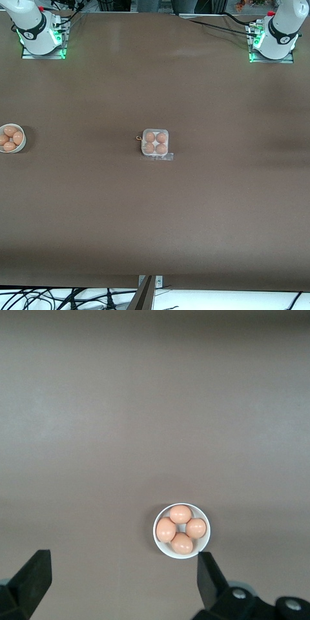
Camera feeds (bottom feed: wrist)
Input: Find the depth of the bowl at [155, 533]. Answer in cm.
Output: It's about 52.6 centimeters away.
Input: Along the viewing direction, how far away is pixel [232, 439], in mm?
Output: Roughly 558 millimeters from the viewpoint.
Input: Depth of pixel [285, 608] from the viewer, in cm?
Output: Maybe 9.6 centimeters.
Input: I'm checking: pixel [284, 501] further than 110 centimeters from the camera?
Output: no
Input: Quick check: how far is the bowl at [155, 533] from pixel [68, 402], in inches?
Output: Best guess: 13.6 inches.
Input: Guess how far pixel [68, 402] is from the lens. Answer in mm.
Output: I'd estimate 547 millimeters.
